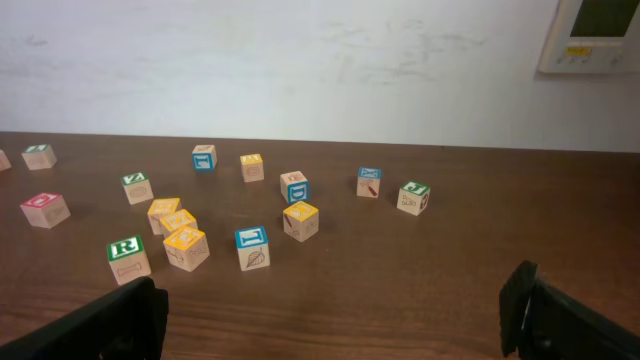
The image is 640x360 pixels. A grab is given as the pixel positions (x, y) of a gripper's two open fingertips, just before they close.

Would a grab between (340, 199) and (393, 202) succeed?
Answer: No

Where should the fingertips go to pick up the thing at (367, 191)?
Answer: [[347, 183], [389, 194]]

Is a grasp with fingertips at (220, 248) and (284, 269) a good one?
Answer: Yes

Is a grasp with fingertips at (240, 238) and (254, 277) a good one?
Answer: Yes

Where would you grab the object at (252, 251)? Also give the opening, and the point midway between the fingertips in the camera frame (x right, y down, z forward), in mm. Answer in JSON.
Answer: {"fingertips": [[228, 260], [277, 249]], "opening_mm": 52, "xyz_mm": [-67, 80, 344]}

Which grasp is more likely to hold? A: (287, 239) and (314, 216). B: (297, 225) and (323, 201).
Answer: A

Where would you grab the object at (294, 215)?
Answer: [[277, 243], [319, 213]]

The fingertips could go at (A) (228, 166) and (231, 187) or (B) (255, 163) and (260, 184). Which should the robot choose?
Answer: B

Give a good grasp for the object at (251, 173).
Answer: [[229, 180], [276, 170]]

